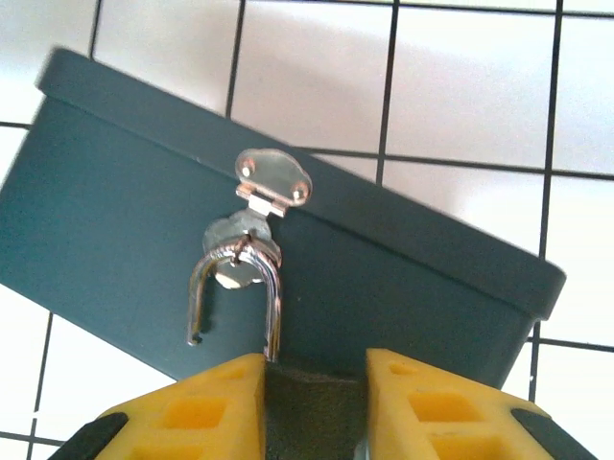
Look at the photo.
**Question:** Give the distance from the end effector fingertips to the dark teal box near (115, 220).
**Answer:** Approximately 7.4 cm

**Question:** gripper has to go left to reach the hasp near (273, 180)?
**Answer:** Yes

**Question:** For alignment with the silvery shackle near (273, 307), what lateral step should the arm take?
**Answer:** Left: 1.1 cm

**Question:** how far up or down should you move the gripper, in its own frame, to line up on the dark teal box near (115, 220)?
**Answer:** Up: 2.5 cm

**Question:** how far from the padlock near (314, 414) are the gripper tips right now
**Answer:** Approximately 1.1 cm

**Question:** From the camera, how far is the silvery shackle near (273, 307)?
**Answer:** Approximately 10.7 cm

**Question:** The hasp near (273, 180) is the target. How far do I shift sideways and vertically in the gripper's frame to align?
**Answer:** Left: 1.2 cm and up: 3.7 cm

